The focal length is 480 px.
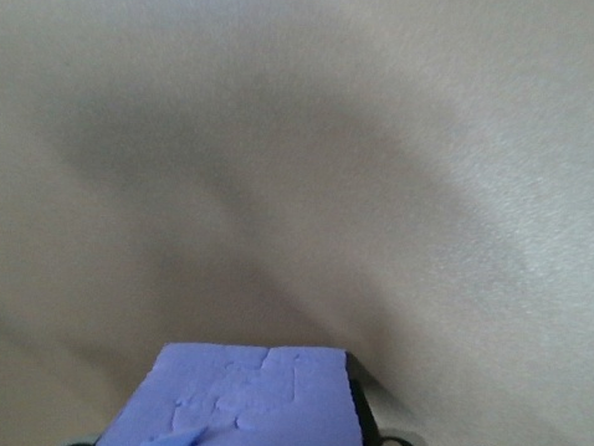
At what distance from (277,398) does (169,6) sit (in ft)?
0.404

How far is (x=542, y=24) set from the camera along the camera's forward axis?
0.452 ft

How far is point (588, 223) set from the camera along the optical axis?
0.473 ft

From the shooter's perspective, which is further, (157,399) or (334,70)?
(334,70)

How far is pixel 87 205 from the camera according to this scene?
16.5 centimetres

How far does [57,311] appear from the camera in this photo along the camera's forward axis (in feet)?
0.568

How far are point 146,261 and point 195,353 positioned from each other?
37 mm

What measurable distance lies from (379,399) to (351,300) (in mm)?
35

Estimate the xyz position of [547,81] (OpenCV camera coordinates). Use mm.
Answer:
(72, -41, 140)

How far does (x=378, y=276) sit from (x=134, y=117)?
0.314 feet

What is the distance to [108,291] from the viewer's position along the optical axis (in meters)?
0.169

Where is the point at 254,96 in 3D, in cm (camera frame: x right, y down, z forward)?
(-1.4, -4.0, 15.2)

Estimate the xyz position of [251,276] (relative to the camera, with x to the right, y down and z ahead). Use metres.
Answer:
(-0.015, 0.018, 0.161)

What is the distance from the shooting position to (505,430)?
0.514 ft

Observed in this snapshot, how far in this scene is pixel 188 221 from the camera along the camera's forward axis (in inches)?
6.35

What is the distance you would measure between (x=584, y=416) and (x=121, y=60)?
188 mm

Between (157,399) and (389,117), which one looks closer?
(157,399)

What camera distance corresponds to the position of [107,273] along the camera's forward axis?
0.168 metres

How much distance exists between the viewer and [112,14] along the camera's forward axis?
154mm

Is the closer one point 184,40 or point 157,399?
point 157,399
